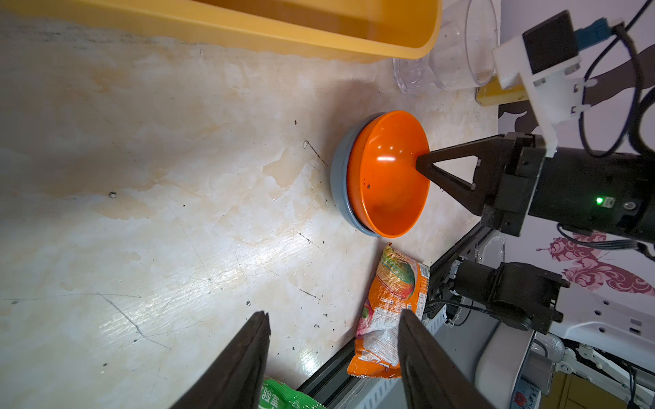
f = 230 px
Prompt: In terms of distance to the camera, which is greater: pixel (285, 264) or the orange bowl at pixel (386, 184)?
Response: orange bowl at pixel (386, 184)

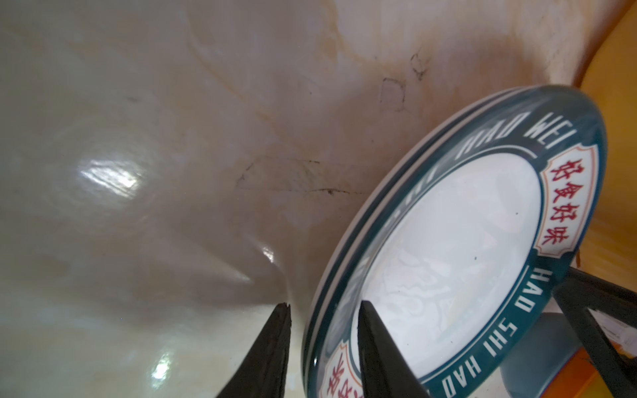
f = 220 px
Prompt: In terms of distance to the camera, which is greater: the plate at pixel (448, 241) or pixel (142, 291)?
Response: plate at pixel (448, 241)

